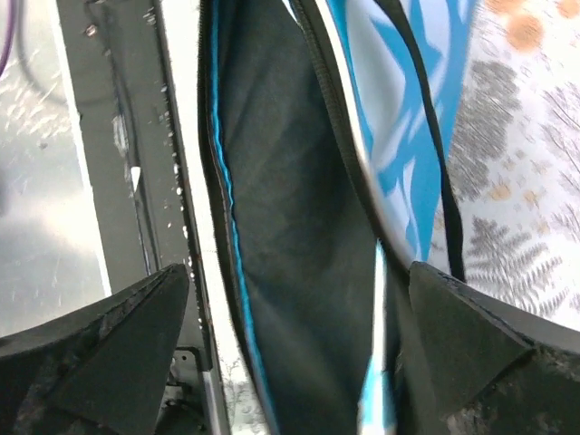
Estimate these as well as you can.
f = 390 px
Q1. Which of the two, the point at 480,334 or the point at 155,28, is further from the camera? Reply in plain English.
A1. The point at 155,28 is more distant.

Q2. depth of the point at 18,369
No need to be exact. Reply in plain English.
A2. The depth is 0.06 meters.

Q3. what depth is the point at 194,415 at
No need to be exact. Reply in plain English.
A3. Looks like 0.48 meters.

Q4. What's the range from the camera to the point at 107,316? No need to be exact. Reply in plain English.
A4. 0.09 meters or so.

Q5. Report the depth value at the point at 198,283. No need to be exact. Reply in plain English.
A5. I'd say 0.47 meters.

